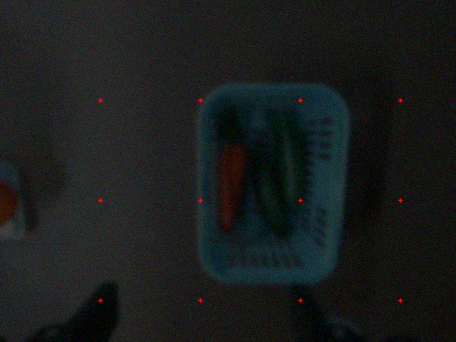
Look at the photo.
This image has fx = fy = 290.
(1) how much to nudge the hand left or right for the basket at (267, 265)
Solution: To line the gripper up with the basket at (267, 265), it needs to move 76 millimeters to the right.
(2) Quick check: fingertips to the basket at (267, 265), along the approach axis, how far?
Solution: Only counting the approach direction, the basket at (267, 265) is forward of the fingertip plane by 284 millimeters.
